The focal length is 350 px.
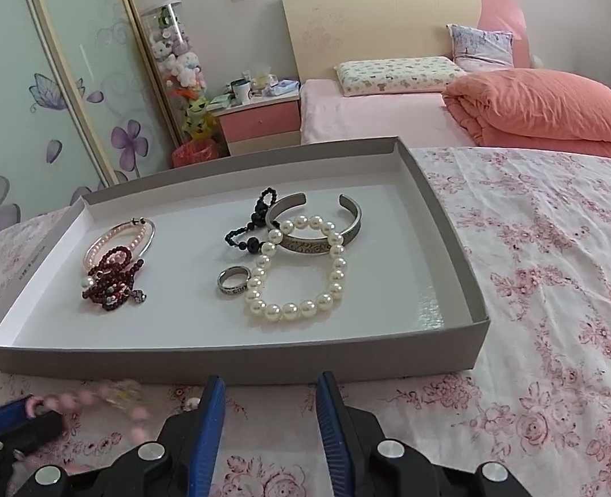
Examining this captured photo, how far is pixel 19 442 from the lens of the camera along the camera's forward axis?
4.29 inches

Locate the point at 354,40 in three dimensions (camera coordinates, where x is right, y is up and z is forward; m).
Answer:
(0.305, 1.208, 1.764)

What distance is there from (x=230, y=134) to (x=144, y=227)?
1.71m

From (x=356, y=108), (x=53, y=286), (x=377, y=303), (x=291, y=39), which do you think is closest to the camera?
(x=377, y=303)

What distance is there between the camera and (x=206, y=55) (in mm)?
1883

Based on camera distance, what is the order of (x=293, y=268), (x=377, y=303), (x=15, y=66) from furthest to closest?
(x=15, y=66) → (x=293, y=268) → (x=377, y=303)

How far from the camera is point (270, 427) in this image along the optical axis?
0.14 meters

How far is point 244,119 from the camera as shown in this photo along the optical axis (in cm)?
181.5

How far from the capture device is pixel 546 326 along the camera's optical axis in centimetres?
15.6

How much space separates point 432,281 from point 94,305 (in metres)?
0.23

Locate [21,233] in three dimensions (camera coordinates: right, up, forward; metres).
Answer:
(-0.407, 0.037, 0.389)

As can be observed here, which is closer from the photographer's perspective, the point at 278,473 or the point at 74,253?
the point at 278,473

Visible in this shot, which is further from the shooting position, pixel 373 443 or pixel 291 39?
pixel 291 39

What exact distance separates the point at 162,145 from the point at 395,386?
2195 millimetres

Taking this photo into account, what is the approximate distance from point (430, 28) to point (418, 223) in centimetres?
205.0

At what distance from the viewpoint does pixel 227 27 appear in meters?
1.78

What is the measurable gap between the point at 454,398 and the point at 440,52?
217.1 cm

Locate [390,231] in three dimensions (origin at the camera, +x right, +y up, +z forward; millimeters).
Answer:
(58, 12, 236)

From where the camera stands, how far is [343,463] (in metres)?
0.07

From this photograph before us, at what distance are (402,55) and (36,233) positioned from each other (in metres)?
2.03

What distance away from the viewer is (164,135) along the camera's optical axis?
2044 millimetres

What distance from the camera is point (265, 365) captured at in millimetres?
143

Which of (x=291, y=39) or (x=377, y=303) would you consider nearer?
(x=377, y=303)
